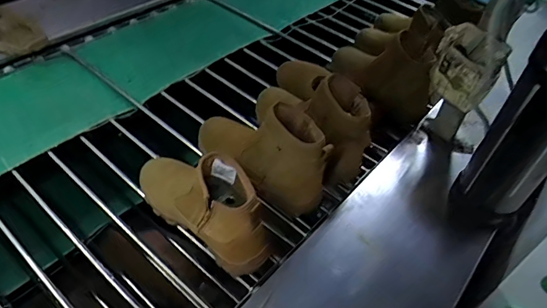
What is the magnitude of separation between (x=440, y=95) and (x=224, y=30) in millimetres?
625

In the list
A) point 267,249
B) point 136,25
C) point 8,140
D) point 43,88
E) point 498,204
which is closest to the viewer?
point 267,249

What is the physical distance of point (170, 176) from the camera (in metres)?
0.718

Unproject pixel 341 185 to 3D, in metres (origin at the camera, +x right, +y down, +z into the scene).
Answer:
(0.136, 0.063, 0.841)

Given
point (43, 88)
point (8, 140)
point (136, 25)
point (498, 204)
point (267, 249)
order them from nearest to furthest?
point (267, 249) → point (498, 204) → point (8, 140) → point (43, 88) → point (136, 25)

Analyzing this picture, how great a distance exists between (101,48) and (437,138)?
0.849 m

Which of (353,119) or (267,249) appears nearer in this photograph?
(267,249)

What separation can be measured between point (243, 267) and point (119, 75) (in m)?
0.608

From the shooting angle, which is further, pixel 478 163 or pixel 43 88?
pixel 43 88

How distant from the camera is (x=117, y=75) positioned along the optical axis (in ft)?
3.333

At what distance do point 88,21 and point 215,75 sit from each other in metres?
0.422

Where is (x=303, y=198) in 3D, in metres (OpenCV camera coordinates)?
(0.053, 0.079, 0.743)

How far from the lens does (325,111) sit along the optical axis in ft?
2.545

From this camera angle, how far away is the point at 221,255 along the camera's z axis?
2.168 ft

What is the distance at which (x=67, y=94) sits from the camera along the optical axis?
3.128 feet

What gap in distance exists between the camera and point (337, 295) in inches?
25.30

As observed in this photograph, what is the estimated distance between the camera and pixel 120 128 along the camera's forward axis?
2.957 ft

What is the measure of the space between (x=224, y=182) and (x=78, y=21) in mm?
852

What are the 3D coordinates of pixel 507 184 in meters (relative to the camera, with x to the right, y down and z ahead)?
(0.388, 0.051, 0.696)

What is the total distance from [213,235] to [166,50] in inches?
23.38

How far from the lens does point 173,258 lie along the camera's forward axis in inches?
44.47

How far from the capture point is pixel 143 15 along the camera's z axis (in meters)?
1.254
